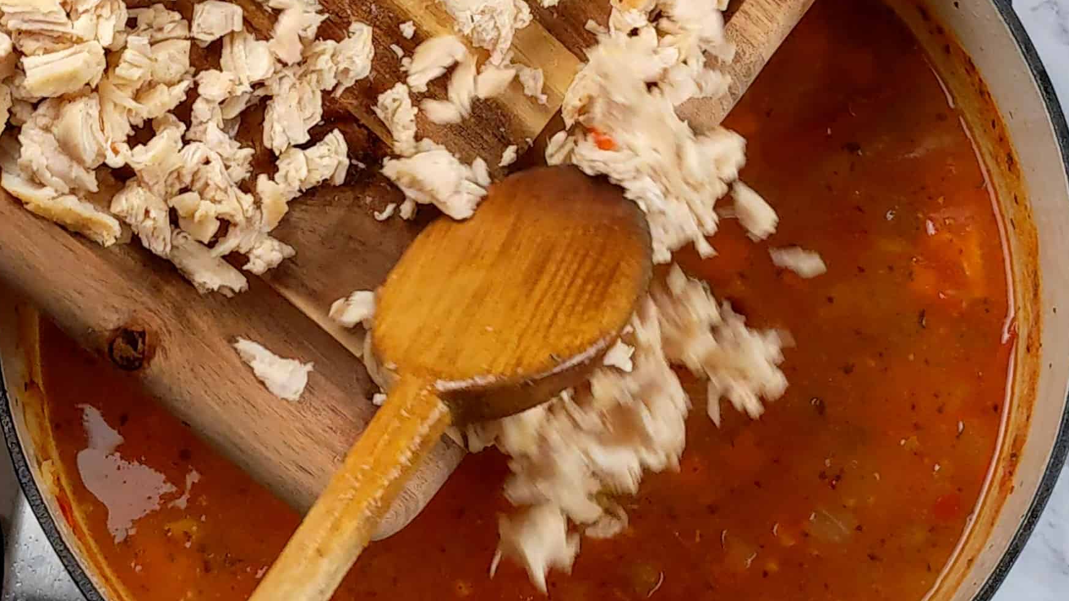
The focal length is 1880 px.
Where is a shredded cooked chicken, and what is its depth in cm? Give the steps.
Position in the image: (275, 370)
Edges: (232, 341), (304, 388)
Size in pixels = √((304 − 232)² + (388 − 341)²) = 86 px
Real size ≈ 2.2 cm
Depth = focal length × real size / size in pixels = 1880 × 2.2 / 86 = 48.1 cm
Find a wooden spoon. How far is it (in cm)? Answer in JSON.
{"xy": [444, 368], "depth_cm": 46.4}
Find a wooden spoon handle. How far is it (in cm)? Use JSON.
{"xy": [286, 598], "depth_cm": 42.9}
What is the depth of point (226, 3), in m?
0.48
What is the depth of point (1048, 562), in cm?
62.7
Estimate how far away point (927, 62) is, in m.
0.60
